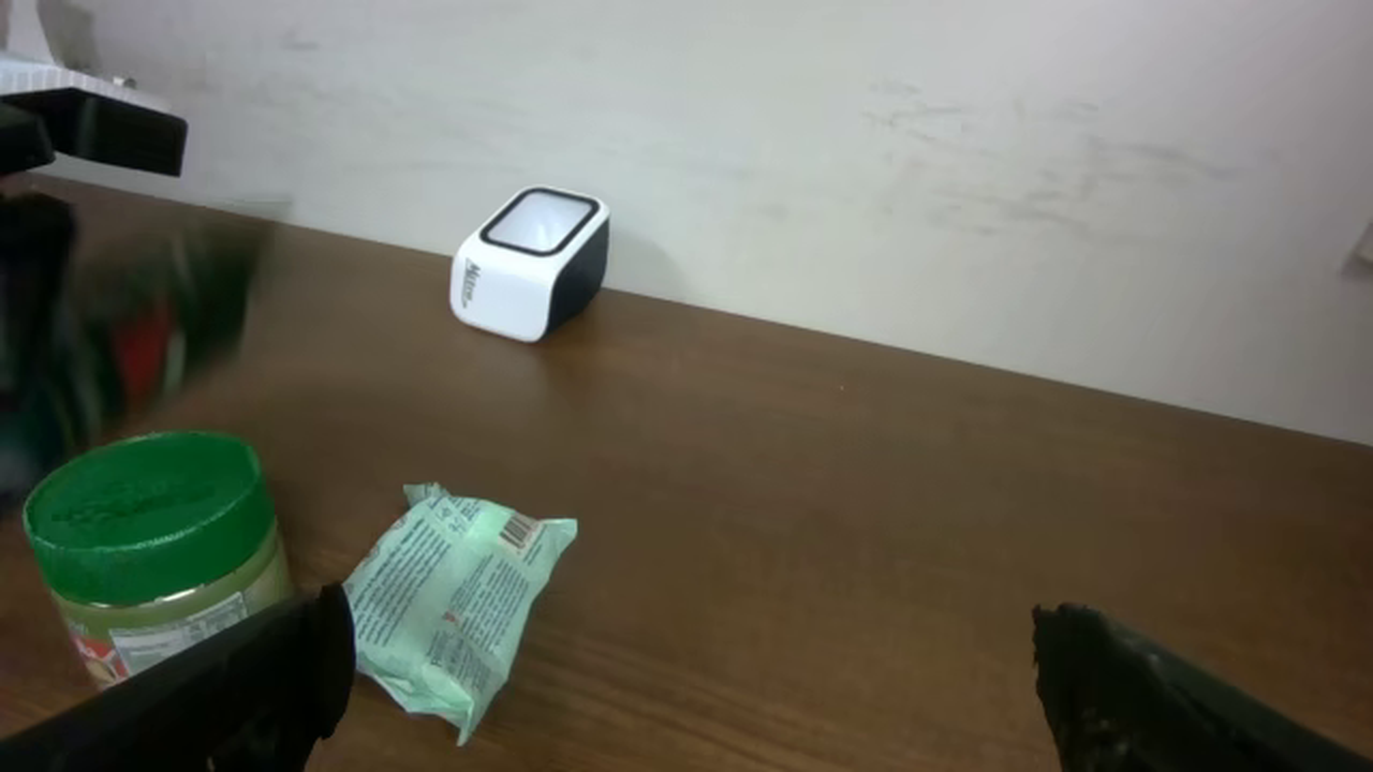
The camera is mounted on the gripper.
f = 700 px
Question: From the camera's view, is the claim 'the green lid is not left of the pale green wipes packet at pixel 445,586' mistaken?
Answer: Yes

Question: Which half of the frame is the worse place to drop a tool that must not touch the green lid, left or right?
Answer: Left

